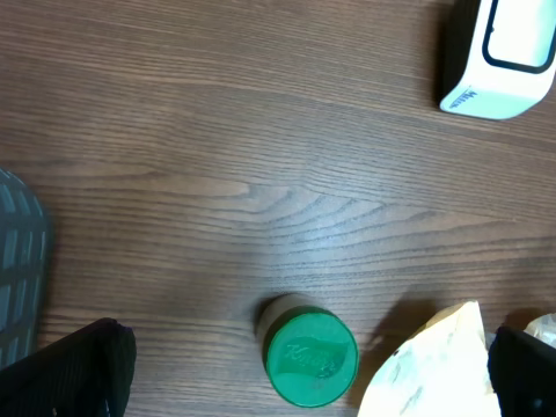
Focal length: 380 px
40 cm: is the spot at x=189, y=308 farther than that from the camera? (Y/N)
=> N.
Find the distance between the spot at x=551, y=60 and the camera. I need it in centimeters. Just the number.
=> 31.7
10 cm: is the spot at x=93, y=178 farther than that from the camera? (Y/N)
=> Y.
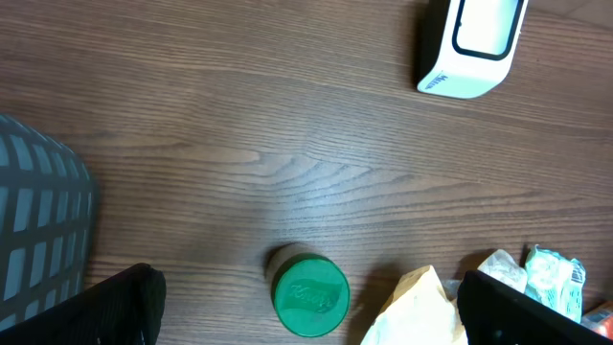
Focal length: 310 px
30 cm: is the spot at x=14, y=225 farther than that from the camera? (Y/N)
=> N.
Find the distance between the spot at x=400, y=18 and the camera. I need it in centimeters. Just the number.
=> 39.1
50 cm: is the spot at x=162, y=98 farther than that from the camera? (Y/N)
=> N.
